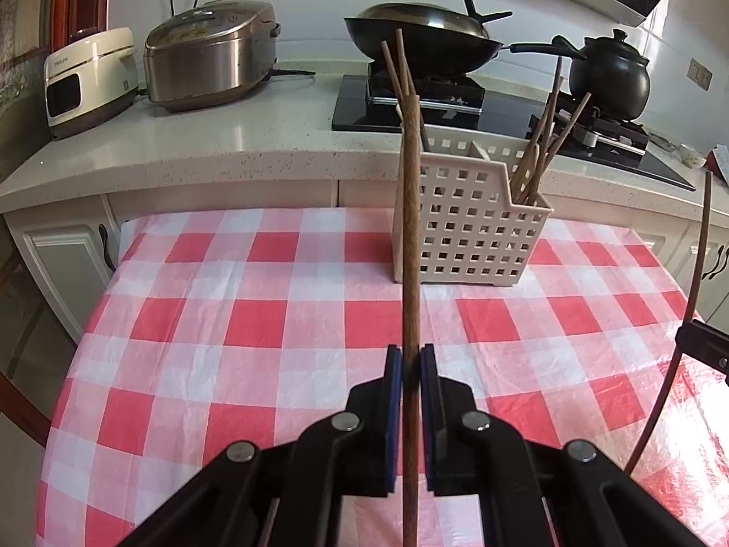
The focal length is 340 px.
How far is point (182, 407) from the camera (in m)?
0.215
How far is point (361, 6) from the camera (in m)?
0.695
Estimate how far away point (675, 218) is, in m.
0.561
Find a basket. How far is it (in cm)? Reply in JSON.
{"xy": [478, 236], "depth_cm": 32.4}
